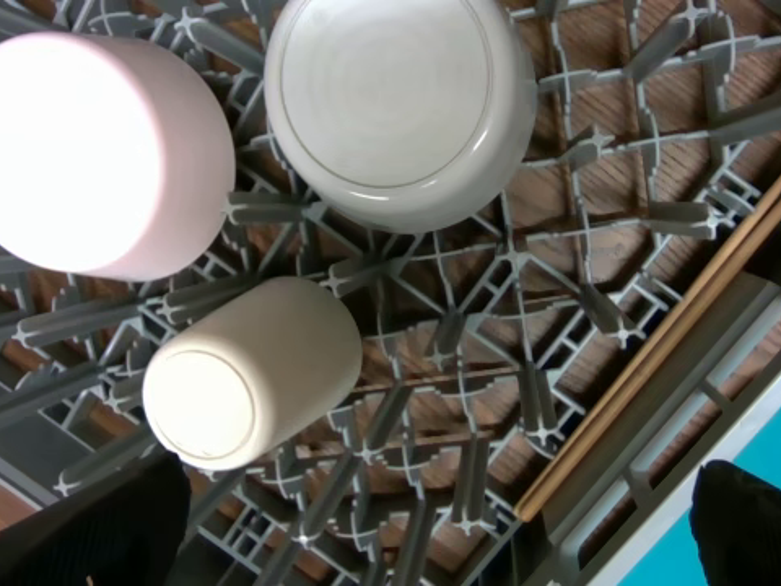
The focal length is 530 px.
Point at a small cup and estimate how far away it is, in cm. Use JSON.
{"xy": [91, 152], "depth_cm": 21.7}
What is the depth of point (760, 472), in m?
0.301
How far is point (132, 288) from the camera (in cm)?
31.3
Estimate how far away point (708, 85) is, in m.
0.265
